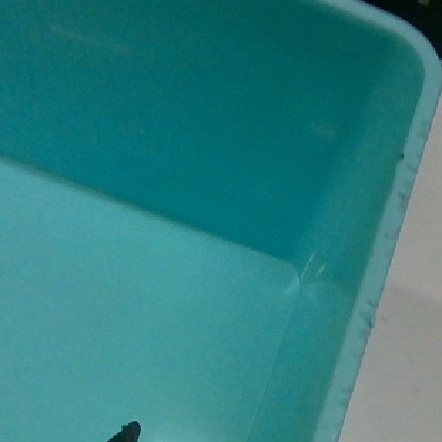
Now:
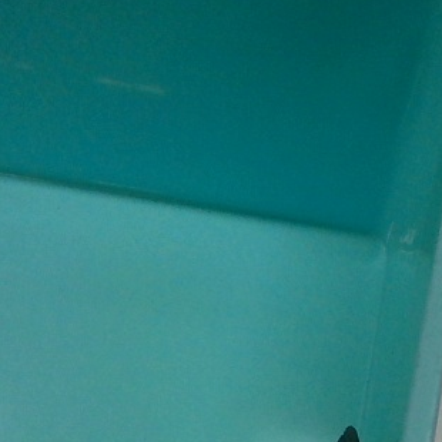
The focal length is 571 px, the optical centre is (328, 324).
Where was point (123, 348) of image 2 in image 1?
[85, 392]
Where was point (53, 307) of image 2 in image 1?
[15, 339]
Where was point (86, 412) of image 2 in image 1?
out of view
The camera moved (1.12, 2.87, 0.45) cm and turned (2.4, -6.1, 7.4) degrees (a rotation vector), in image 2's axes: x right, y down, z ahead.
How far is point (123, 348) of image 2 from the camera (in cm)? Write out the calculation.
Same point in image 1: (85, 392)
Lens distortion: small
Without the rotation = (85, 392) rotated by (-2.4, 6.1, -7.4) degrees = (164, 439)
Parallax in y = 439 - 348 = 91 px
Pixels from centre = 439 - 324 = 115 px
Depth = (focal length * move down - pixels from centre * move ahead) / parallax = (571 * 2.87 - 115 * 0.45) / 91 = (1638.77 - 51.75) / 91 = 1587.02 / 91 = 17.4 cm
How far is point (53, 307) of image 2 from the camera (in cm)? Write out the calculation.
Same point in image 1: (15, 339)
Lens distortion: small
Without the rotation = (15, 339) rotated by (-2.4, 6.1, -7.4) degrees = (95, 396)
Parallax in y = 396 - 307 = 89 px
Pixels from centre = 396 - 324 = 72 px
Depth = (focal length * move down - pixels from centre * move ahead) / parallax = (571 * 2.87 - 72 * 0.45) / 89 = (1638.77 - 32.4) / 89 = 1606.37 / 89 = 18.0 cm
